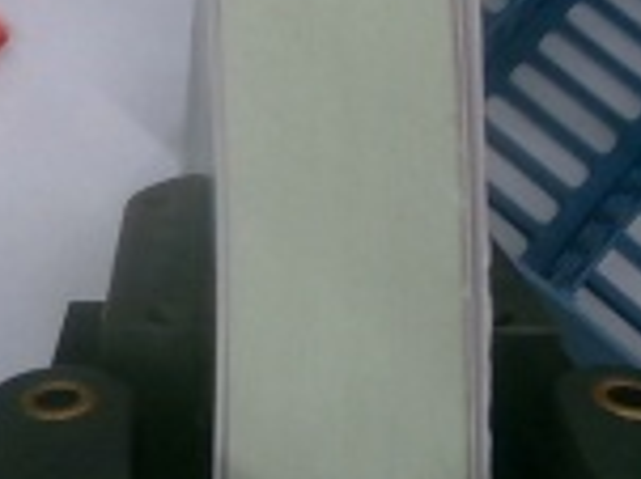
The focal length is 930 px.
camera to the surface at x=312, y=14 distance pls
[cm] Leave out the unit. 7.4
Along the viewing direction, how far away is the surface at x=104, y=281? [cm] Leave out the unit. 39.4
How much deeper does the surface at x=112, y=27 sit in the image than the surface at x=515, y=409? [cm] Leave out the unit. 34.7
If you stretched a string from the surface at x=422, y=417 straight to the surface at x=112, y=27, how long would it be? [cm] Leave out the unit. 38.8
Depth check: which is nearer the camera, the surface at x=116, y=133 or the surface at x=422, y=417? surface at x=422, y=417
